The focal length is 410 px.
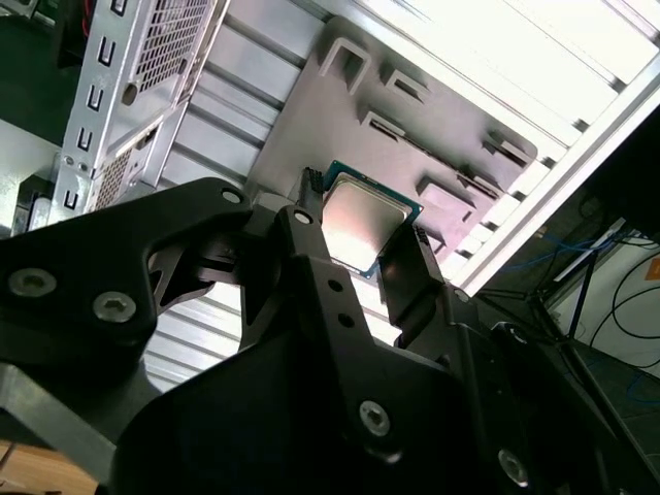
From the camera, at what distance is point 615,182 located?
1141 mm

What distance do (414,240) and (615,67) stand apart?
1.029 ft

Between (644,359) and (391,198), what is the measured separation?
1916mm

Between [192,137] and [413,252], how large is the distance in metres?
0.290

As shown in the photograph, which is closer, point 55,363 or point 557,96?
point 55,363

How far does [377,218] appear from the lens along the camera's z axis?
5.81 inches

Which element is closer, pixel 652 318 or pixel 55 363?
pixel 55 363

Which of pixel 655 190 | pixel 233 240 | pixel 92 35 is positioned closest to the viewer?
pixel 233 240

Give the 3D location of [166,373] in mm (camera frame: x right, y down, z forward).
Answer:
(-217, 171, 542)

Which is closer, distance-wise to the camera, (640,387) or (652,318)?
(652,318)

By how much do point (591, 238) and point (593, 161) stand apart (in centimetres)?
121.0

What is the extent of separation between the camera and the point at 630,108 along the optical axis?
35.1cm

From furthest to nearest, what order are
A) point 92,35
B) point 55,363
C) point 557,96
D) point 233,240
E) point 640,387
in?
point 640,387
point 557,96
point 92,35
point 233,240
point 55,363

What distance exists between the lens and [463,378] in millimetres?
84

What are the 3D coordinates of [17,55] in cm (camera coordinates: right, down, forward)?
(-21.9, -13.3, 28.3)

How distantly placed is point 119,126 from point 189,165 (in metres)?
0.179

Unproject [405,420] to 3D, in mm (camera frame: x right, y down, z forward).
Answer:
(13, 29, 66)

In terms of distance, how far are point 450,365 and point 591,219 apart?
153.5 centimetres

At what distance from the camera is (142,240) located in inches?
3.18

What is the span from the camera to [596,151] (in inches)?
14.65

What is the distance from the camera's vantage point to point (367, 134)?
35.9 centimetres

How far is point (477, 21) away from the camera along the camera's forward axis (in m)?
0.313

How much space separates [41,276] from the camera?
0.064 m
